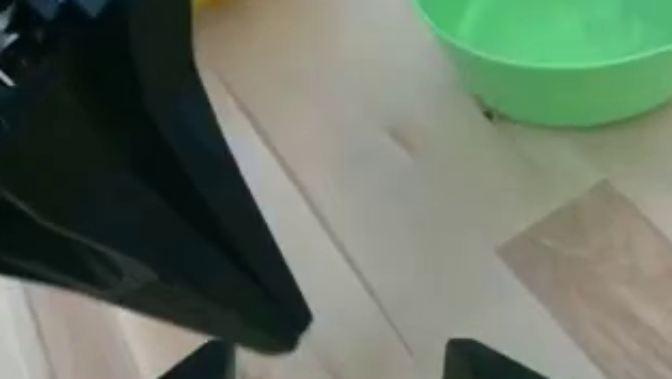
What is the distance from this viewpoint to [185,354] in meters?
0.249

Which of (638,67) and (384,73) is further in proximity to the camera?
(384,73)

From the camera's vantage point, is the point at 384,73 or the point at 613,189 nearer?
the point at 613,189

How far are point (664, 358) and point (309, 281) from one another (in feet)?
0.383

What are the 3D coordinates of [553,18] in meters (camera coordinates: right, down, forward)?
(0.086, -0.067, 0.292)

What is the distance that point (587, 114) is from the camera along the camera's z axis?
9.70 inches

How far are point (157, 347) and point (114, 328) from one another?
2.3cm

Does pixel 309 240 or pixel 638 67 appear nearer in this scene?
pixel 638 67

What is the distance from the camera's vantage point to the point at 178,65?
0.124 m

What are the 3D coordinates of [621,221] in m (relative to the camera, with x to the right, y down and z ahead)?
(0.093, 0.011, 0.235)

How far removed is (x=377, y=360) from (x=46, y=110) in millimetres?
156

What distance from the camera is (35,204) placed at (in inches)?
4.05

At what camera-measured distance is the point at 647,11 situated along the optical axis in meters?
0.279

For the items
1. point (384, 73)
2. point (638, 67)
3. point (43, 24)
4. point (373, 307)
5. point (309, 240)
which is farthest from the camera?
point (384, 73)

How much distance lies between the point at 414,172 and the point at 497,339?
74 mm

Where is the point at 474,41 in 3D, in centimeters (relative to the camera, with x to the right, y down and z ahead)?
(5.5, -5.9, 29.4)

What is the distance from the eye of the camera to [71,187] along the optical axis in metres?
0.108

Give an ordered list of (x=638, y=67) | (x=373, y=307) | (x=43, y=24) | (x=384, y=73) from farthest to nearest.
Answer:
(x=384, y=73)
(x=373, y=307)
(x=638, y=67)
(x=43, y=24)

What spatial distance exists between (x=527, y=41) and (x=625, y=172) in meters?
0.072

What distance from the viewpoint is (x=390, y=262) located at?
0.249 m

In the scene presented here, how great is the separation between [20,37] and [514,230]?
0.182 m

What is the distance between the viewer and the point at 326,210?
269 millimetres

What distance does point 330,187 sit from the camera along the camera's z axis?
275 mm
